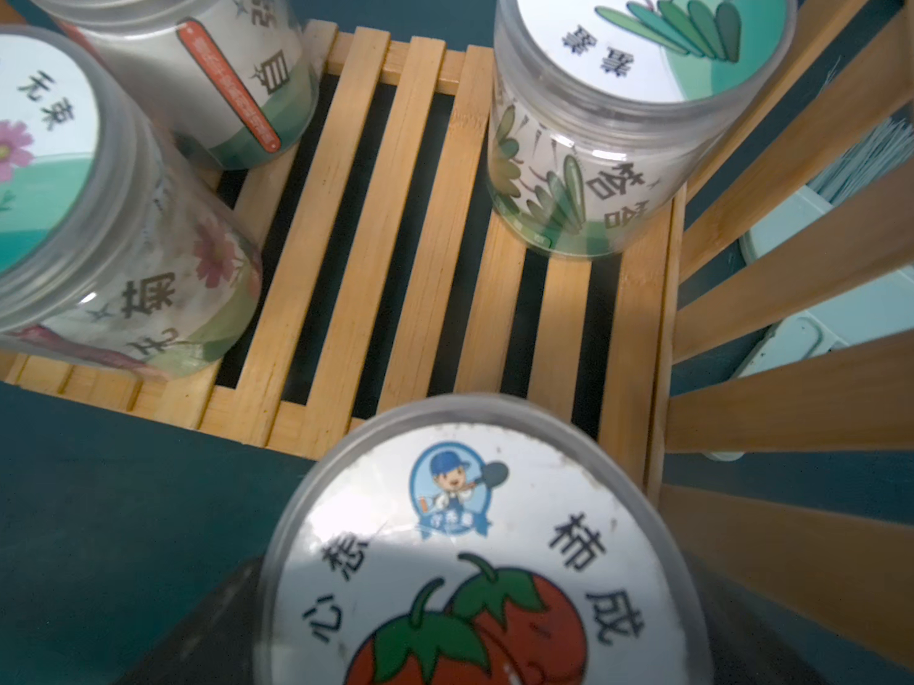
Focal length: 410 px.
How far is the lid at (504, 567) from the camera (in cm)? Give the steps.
True size ≈ 8.2 cm
Edge pixels: (266, 567), (684, 567)
Size in the image = 684 − 266 = 418 px
Distance = focal length × true size ÷ size in the image = 410 × 8.2 ÷ 418 = 8.0 cm
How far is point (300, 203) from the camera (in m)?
0.204
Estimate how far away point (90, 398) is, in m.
0.182
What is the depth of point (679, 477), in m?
0.190
